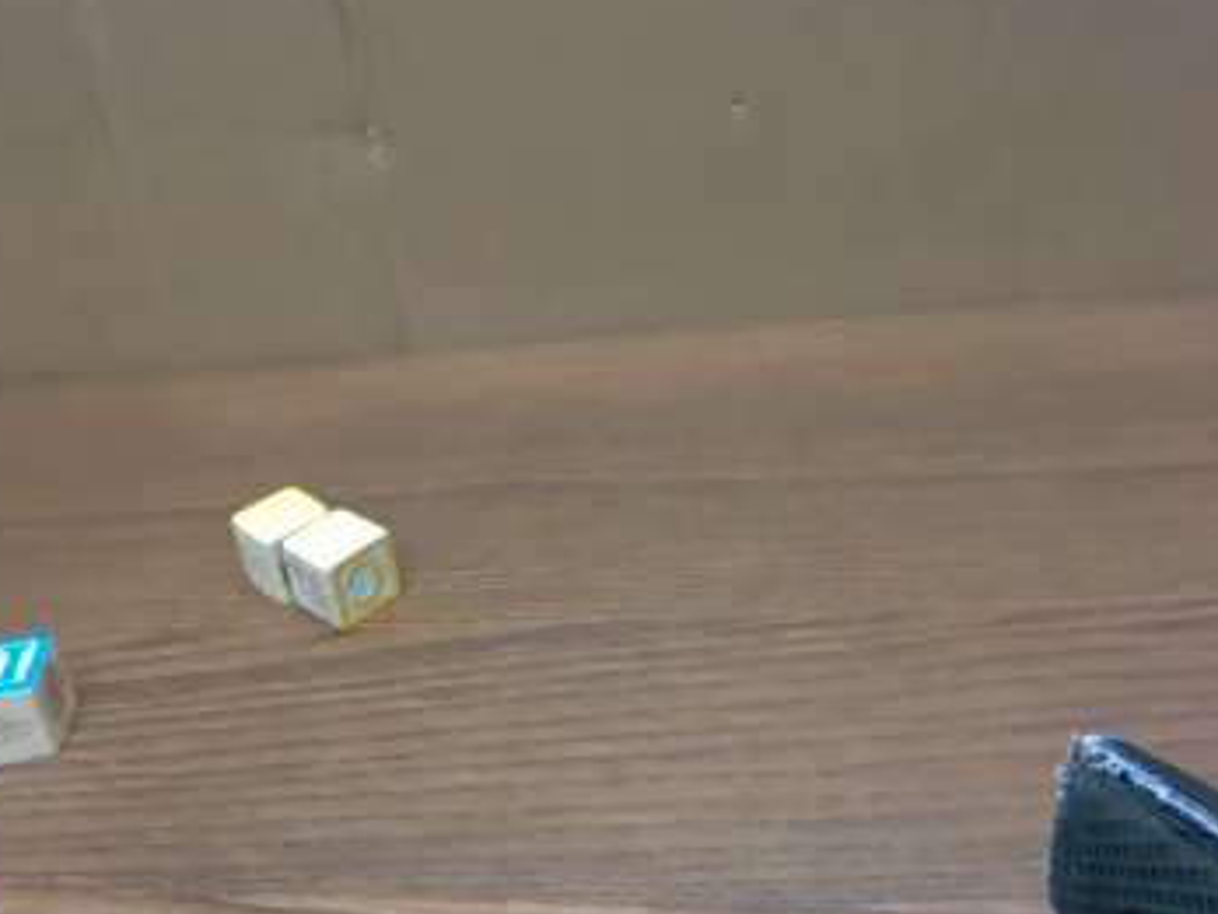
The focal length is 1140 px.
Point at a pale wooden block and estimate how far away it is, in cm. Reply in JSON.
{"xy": [341, 555], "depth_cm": 42.4}
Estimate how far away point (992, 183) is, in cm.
57.6
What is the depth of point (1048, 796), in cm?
31.3
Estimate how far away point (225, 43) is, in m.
0.604
